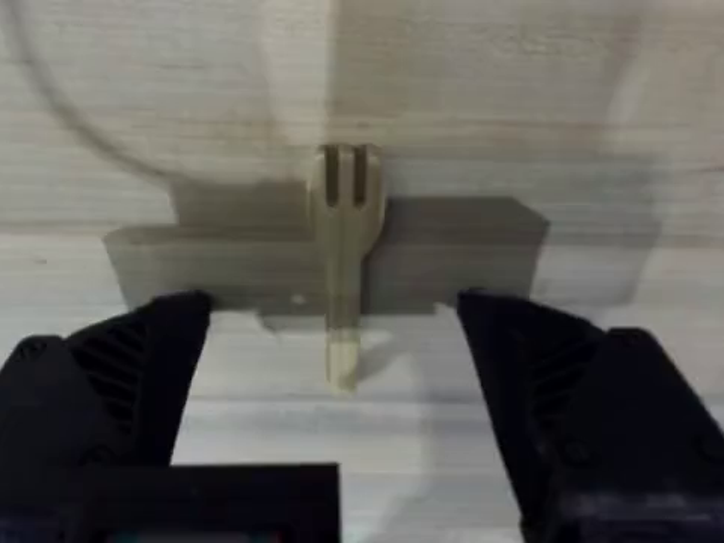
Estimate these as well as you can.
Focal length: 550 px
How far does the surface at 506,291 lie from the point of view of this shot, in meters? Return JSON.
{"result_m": 0.209}
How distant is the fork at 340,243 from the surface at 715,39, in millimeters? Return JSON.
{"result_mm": 120}
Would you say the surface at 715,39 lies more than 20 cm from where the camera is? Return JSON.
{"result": false}
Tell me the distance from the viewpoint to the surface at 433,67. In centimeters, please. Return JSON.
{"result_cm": 15.5}
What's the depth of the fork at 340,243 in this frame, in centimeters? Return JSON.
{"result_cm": 18.5}
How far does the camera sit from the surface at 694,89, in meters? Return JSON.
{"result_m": 0.163}
